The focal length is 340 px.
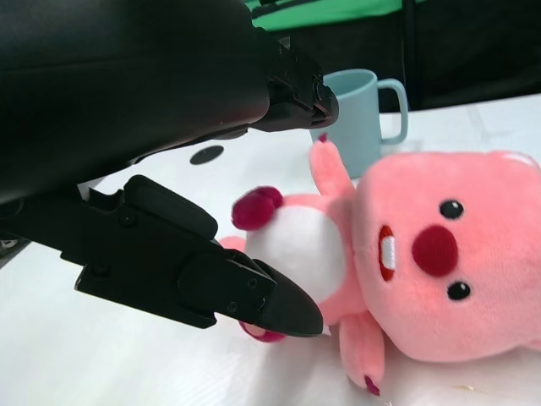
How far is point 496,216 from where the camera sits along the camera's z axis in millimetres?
153

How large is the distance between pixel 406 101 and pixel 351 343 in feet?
0.827

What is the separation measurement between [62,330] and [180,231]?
0.923 ft

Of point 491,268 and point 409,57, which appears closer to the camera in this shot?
point 491,268

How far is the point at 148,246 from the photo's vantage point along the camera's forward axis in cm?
8.8

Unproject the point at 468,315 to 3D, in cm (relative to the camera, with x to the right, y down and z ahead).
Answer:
(8.7, 5.1, 15.0)

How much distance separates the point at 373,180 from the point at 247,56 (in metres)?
0.118

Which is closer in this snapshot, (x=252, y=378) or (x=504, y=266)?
(x=504, y=266)

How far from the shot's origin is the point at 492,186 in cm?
16.3

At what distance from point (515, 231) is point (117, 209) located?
0.161m

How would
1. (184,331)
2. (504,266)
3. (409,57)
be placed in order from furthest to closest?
1. (409,57)
2. (184,331)
3. (504,266)

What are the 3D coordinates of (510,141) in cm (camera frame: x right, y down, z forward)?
(24.9, -6.5, 35.2)

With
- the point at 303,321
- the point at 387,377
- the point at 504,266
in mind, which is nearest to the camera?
the point at 303,321

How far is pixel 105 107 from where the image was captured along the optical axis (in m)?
0.060

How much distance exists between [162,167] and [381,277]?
46.3 cm

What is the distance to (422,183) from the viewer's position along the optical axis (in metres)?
0.170

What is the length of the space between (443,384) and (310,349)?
81mm

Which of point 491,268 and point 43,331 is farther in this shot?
point 43,331

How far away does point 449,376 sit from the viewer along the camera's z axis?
0.189 meters

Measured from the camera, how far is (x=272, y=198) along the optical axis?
0.197 meters

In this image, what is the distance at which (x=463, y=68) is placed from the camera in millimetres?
705

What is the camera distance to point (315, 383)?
0.676ft

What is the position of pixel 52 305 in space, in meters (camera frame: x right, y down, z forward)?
(-0.221, 0.102, 0.329)
